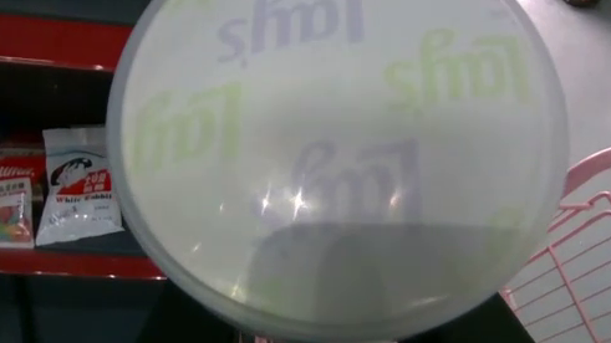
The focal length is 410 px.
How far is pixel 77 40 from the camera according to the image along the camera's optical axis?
34.7 cm

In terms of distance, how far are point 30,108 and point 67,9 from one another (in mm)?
538

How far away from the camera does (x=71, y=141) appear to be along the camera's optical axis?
70.6cm

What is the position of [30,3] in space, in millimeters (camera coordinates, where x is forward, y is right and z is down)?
(342, -241, -147)

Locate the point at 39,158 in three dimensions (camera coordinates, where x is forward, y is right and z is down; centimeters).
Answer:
(68.6, -47.2, -2.2)

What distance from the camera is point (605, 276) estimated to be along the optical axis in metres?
1.469

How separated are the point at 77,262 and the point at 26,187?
155 millimetres

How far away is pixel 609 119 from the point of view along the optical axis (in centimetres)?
212.9

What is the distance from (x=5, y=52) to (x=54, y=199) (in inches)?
14.80

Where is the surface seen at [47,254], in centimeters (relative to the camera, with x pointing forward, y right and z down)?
(62.4, -41.8, 13.5)

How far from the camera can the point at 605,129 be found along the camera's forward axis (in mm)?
2115

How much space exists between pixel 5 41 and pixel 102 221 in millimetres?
379

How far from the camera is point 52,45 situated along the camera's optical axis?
1.133ft

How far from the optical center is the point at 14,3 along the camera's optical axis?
338 millimetres

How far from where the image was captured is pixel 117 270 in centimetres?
64.4

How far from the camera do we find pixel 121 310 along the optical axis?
3.144 ft
